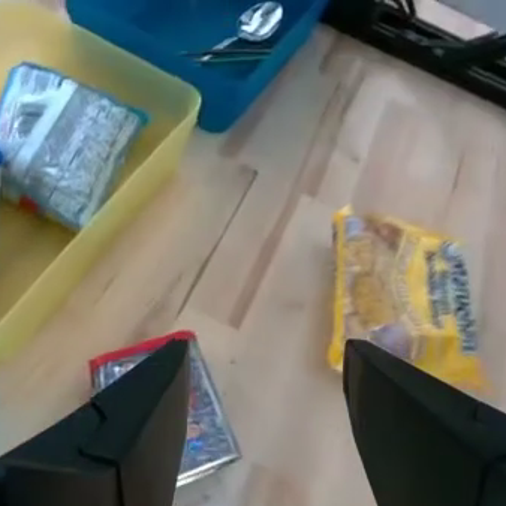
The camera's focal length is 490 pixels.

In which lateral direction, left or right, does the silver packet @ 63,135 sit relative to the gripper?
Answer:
left
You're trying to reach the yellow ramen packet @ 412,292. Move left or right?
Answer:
right
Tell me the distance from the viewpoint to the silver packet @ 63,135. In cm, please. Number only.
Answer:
34.4
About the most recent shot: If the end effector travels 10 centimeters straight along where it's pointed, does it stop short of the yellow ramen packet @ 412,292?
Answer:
Yes.
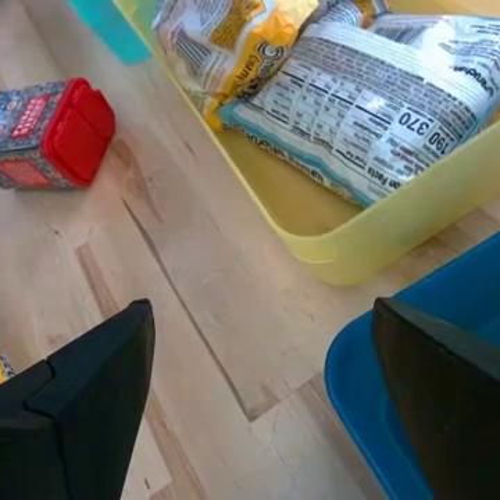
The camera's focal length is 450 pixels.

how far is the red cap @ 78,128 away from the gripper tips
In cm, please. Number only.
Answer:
23.9
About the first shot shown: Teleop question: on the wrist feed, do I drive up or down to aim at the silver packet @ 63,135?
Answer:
up
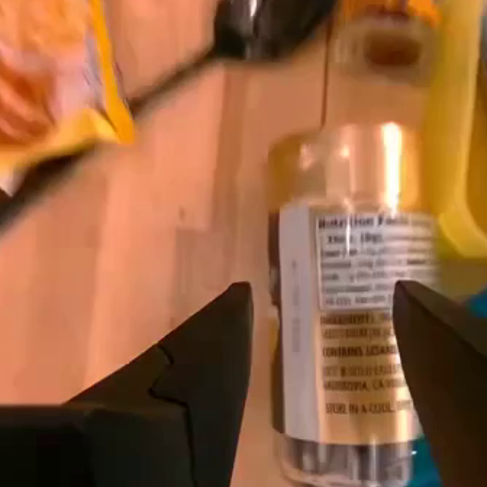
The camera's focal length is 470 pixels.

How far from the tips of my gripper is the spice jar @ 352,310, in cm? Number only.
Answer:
3.1
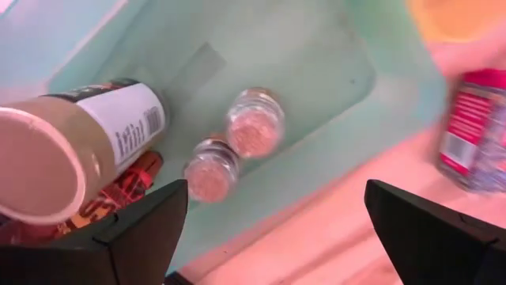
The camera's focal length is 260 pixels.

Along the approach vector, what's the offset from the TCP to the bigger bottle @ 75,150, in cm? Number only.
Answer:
1.0
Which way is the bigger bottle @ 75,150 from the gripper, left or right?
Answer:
left
